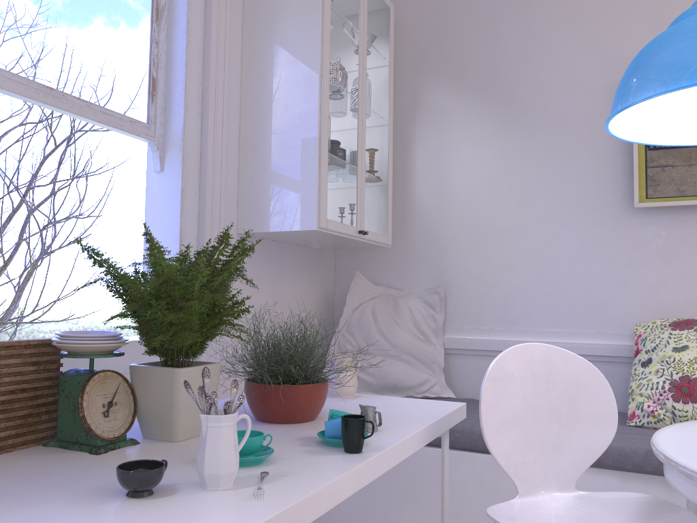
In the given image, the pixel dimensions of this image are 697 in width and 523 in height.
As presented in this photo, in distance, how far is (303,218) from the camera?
8.01 ft

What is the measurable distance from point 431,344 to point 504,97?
1.31 m

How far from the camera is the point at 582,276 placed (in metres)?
2.86

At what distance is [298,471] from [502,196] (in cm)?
220

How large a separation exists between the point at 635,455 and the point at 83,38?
234cm

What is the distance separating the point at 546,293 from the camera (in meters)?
2.93

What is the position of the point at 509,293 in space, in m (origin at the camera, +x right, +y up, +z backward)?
(0.80, -0.16, -3.00)

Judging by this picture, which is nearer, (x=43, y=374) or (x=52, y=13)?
(x=43, y=374)

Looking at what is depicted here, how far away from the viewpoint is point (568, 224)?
2.91 metres

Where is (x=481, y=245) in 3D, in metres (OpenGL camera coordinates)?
(0.68, 0.08, -3.08)

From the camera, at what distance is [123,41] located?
7.24ft

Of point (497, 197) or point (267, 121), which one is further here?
point (497, 197)

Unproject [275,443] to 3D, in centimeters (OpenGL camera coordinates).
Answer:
(-17, -42, -140)

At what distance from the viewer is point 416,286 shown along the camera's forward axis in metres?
3.21

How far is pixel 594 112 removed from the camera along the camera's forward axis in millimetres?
2890

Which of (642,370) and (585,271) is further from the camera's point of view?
(585,271)

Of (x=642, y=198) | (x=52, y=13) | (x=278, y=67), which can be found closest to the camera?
(x=52, y=13)

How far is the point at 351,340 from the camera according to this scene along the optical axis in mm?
3074

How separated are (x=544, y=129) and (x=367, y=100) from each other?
0.89 metres

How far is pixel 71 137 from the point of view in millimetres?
3271

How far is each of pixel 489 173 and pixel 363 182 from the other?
71cm

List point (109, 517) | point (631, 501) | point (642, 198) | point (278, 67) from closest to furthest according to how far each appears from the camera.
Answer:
point (109, 517), point (631, 501), point (278, 67), point (642, 198)

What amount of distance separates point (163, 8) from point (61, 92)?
0.65 meters
